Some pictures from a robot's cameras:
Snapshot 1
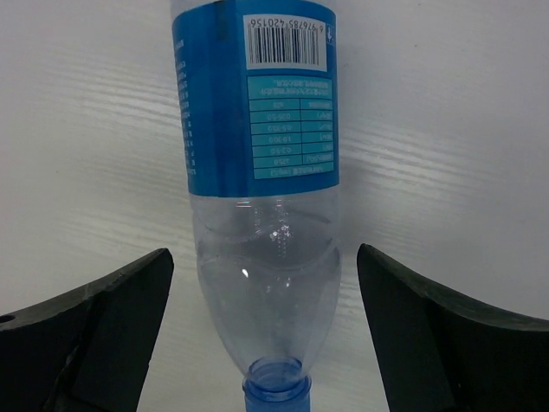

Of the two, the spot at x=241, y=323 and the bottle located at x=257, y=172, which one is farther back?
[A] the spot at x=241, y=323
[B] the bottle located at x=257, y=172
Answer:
[A] the spot at x=241, y=323
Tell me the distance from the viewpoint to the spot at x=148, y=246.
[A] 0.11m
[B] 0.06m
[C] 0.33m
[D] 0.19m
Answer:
[D] 0.19m
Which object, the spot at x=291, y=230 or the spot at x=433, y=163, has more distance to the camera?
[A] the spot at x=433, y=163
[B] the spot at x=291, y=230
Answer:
[A] the spot at x=433, y=163
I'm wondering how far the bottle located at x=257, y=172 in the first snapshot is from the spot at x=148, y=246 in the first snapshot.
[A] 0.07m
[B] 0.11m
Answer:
[B] 0.11m
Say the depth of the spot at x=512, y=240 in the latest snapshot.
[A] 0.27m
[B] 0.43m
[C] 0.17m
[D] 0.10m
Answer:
[C] 0.17m
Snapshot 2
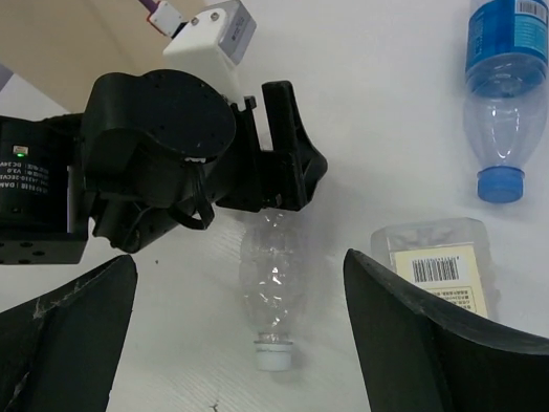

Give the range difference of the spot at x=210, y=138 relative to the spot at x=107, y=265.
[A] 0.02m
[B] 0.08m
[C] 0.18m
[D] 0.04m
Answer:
[B] 0.08m
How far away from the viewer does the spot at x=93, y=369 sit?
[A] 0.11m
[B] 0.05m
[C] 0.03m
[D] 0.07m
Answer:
[A] 0.11m
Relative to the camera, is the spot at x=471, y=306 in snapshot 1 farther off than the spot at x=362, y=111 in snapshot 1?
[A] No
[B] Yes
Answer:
[A] No
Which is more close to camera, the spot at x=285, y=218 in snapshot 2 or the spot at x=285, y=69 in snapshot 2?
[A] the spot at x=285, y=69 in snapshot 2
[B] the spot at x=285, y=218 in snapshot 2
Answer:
[B] the spot at x=285, y=218 in snapshot 2
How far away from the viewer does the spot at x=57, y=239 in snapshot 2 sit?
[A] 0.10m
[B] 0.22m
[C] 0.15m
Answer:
[B] 0.22m
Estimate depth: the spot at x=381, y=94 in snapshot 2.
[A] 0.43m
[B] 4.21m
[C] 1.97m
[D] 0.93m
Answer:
[A] 0.43m
